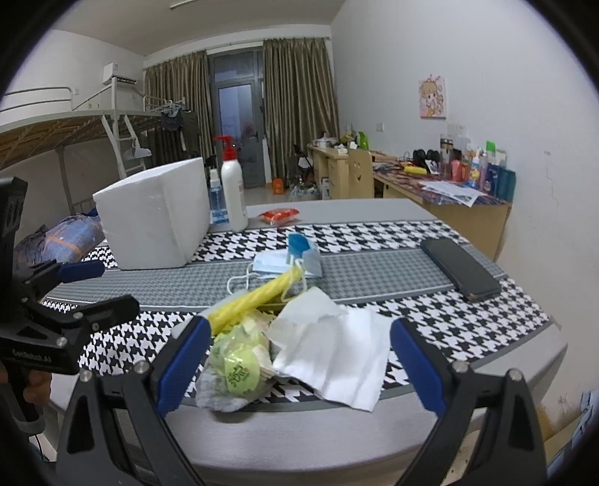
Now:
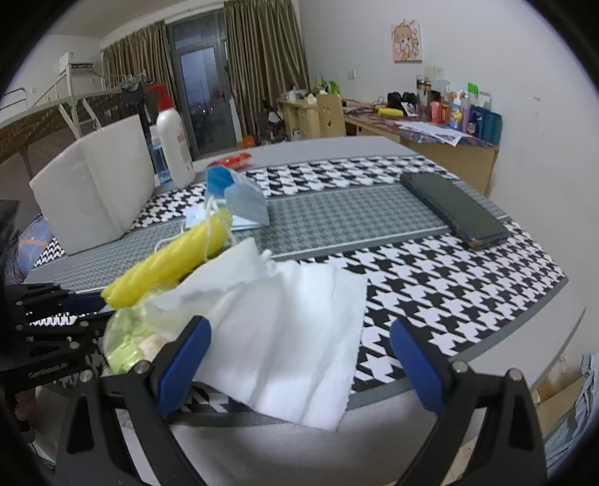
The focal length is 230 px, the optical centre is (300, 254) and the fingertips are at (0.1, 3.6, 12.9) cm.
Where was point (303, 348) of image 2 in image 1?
[352, 360]
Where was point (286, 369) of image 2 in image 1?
[343, 372]
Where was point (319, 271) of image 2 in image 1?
[361, 313]
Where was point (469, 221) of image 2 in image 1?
[470, 280]
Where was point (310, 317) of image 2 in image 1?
[356, 341]
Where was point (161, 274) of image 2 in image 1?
[255, 305]
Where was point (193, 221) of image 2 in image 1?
[260, 266]
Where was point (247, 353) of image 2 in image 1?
[318, 361]
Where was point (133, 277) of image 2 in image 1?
[238, 305]
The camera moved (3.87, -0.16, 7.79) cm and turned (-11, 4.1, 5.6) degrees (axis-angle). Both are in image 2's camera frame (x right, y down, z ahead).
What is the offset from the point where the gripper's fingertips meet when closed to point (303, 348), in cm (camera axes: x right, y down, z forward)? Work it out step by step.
Match in image 1: (352, 360)
Lens distortion: too large to triangulate
Depth: about 12.7 cm
Right of the camera: about 0.2 cm
Down from the camera: about 5.5 cm
From the fingertips = (right, down, depth) - fingertips = (0.2, 5.5, 12.7) - (0.1, 3.6, 12.9) = (0.1, 1.9, -0.2) cm
If I closed now, would that point be between the fingertips? maybe
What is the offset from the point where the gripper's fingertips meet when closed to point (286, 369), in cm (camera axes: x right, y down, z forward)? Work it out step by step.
Match in image 1: (343, 372)
Lens distortion: too large to triangulate
Depth: about 11.6 cm
Right of the camera: about -0.7 cm
Down from the camera: about 6.4 cm
From the fingertips = (right, down, depth) - fingertips = (-0.7, 6.4, 11.6) - (0.1, 3.6, 12.9) = (-0.8, 2.8, -1.3) cm
If I closed now, would that point be between the fingertips? no
